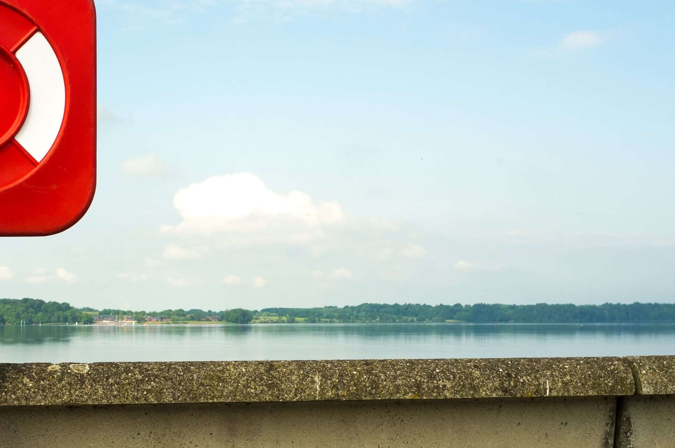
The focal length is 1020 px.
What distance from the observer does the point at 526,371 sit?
12.6ft

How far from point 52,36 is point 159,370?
1147mm

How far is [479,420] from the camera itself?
383 cm

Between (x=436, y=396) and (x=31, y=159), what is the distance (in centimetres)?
165

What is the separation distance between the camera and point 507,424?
3859 mm

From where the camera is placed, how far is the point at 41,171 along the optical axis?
10.4ft

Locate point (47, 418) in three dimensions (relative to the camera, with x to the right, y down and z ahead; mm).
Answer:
(-967, 651, 3276)

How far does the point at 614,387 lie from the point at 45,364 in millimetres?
2098

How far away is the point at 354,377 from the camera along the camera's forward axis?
357 cm

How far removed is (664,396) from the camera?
406 cm

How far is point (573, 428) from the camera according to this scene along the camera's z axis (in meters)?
3.95

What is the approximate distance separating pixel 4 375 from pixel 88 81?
100 centimetres

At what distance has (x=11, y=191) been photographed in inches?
123

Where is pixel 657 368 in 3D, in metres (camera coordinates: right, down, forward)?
(1.20, 0.55, 4.01)

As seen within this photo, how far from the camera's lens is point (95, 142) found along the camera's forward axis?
323 centimetres

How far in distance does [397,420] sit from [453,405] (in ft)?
0.75

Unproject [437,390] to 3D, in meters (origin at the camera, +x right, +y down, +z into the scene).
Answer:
(0.35, 0.60, 3.69)

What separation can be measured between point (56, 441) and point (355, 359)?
106 cm
